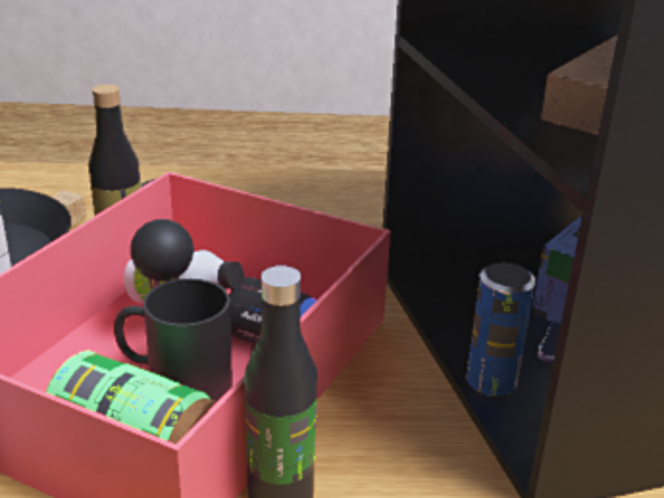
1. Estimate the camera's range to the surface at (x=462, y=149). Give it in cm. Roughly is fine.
It's 107cm away.
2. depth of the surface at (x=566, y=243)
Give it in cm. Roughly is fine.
Approximately 101cm.
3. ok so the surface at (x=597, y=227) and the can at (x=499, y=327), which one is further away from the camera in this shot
Looks like the can at (x=499, y=327).
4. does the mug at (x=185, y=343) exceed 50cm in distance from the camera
Yes
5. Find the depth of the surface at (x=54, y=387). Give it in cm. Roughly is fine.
80cm from the camera.
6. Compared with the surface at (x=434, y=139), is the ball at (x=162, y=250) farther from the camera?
No
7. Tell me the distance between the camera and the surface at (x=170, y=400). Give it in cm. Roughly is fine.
Around 77cm.
